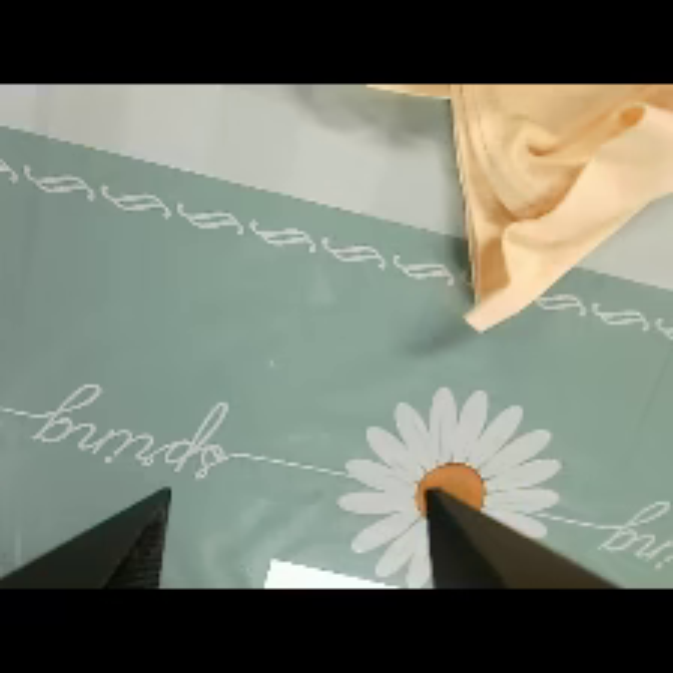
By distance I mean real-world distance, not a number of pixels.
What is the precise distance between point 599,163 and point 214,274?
7.41 inches

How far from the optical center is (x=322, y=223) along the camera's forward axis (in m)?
0.339

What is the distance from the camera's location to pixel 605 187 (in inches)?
12.72

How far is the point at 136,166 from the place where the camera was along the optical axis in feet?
1.070

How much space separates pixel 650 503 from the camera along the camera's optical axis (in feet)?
1.310

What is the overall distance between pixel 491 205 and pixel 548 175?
28 mm

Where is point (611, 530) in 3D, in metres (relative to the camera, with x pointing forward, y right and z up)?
(0.404, 0.187, -0.092)

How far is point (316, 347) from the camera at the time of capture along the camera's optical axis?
14.19 inches

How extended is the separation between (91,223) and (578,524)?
317 millimetres

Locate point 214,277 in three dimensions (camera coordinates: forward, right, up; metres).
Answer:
(0.346, -0.039, 0.048)

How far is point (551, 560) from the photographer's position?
0.144 metres

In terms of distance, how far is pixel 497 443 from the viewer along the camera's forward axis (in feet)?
1.259

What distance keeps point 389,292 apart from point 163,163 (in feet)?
0.419

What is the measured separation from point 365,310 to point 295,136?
0.303 feet

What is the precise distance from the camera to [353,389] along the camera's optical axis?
14.54 inches

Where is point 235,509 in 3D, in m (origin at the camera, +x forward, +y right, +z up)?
(0.390, -0.032, -0.077)

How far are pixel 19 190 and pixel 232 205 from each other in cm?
10.1

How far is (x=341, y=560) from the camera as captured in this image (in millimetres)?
405
